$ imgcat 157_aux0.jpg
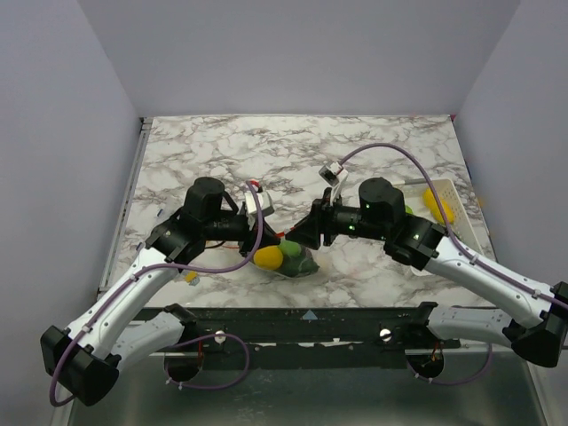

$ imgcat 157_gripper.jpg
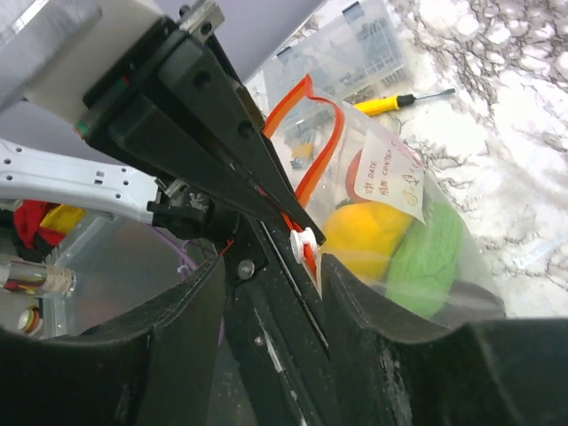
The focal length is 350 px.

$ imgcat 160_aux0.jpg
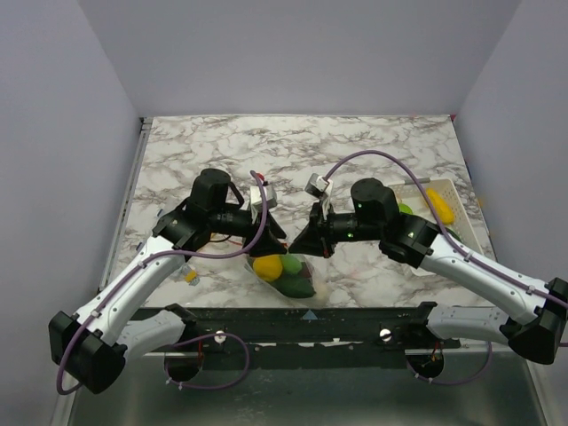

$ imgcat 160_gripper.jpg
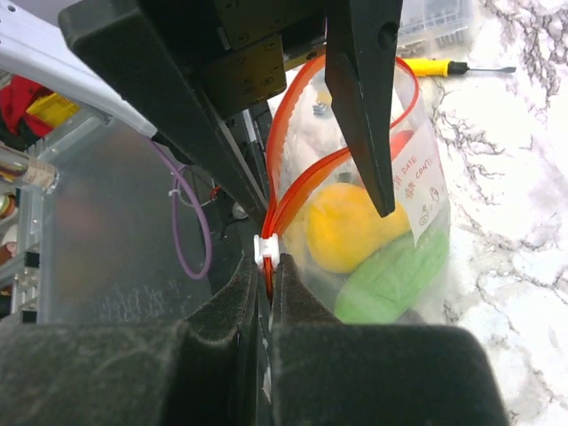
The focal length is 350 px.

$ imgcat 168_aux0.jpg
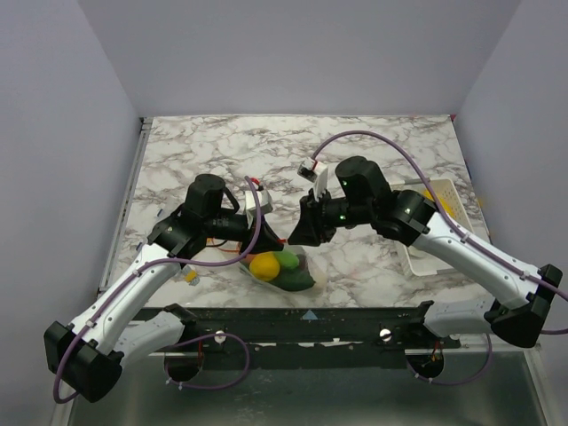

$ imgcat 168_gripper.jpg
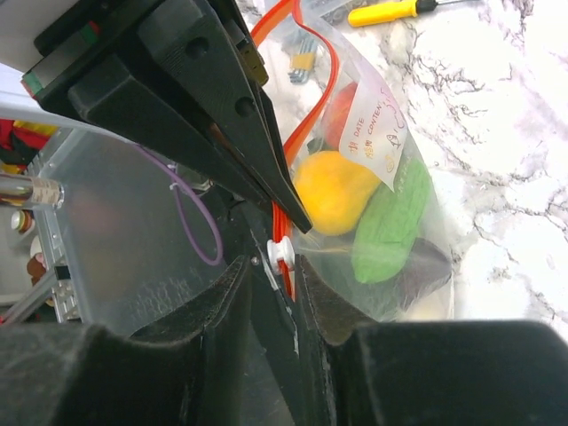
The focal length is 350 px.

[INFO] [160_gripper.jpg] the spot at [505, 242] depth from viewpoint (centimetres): 33.3
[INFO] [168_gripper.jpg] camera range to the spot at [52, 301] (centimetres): 76.8
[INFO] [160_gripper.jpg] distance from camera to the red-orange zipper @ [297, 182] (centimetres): 16.3
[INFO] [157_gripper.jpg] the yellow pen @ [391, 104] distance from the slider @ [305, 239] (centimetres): 32.4
